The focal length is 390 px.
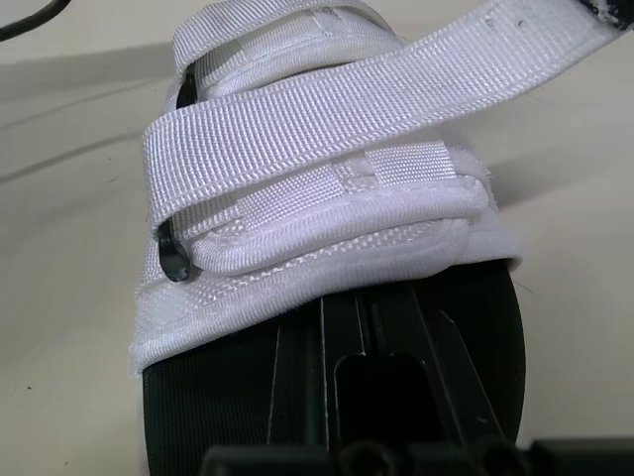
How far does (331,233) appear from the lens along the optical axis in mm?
75

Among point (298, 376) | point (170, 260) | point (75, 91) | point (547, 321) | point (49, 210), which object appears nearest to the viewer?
point (298, 376)

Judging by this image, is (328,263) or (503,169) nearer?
(328,263)

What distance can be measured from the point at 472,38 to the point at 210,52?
67mm

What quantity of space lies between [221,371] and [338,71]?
7.3 centimetres

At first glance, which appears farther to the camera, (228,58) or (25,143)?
(25,143)

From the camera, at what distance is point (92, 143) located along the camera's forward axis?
0.613 ft

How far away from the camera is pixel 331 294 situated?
7.3 centimetres

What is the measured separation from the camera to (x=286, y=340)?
2.73 inches

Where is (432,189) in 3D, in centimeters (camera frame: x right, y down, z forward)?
(2.4, -1.0, 8.0)

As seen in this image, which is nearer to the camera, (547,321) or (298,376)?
(298,376)

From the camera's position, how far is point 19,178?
0.554ft

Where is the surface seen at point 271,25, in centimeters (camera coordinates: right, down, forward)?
(-1.3, -5.9, 10.5)

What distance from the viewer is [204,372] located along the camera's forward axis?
83 mm

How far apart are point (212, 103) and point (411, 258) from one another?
5.6cm

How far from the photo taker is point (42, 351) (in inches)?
4.36

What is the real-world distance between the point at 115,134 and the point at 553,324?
0.204 m

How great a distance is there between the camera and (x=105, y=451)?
0.299 ft

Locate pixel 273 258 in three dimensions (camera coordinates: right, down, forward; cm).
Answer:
(-0.9, 0.4, 7.7)

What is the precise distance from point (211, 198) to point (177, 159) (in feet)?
0.038

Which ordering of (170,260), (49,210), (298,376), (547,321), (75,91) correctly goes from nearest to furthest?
1. (298,376)
2. (170,260)
3. (547,321)
4. (49,210)
5. (75,91)

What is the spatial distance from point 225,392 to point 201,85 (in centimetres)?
7.8

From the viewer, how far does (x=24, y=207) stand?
15.4cm
